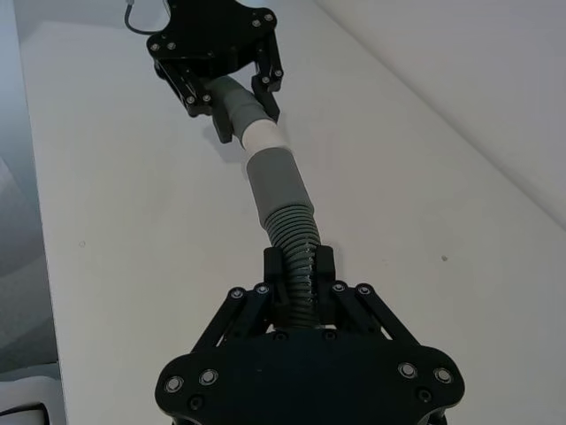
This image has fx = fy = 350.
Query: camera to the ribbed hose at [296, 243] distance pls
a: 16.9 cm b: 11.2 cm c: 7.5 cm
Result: a: 16.9 cm
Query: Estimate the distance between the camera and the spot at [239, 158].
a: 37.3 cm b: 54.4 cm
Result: a: 37.3 cm
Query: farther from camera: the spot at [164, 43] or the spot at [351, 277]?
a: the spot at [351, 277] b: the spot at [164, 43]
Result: a: the spot at [351, 277]
